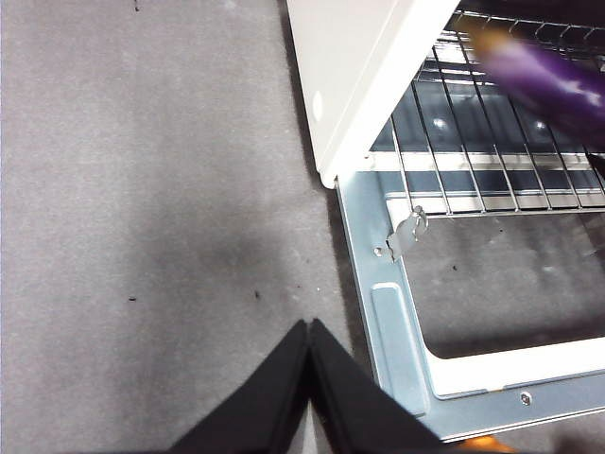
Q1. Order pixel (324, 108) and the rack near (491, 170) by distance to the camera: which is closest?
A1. Pixel (324, 108).

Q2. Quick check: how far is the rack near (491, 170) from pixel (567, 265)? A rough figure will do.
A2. 10 centimeters.

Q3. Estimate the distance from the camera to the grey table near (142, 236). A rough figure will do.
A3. 27 centimeters.

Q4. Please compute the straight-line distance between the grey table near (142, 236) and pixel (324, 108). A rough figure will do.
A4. 14 centimeters.

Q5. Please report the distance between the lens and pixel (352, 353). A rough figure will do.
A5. 27 centimeters.

